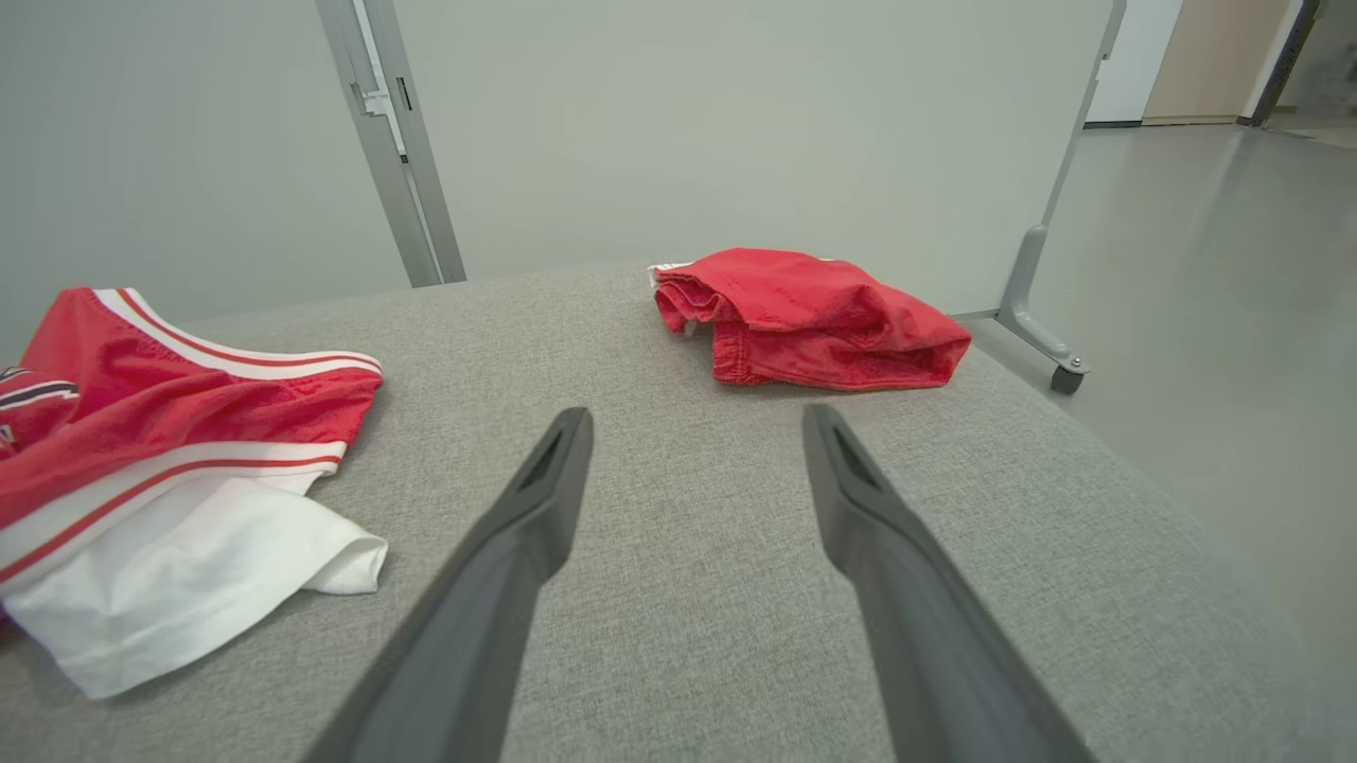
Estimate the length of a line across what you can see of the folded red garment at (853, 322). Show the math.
Real span ≈ 18.1 cm
Endpoints: (660, 312), (962, 329)
Span in the image = sqrt((962 - 660)^2 + (329 - 312)^2) = 302 px
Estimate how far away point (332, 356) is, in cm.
28.2
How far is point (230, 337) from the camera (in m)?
0.374
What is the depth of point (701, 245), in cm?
79.6
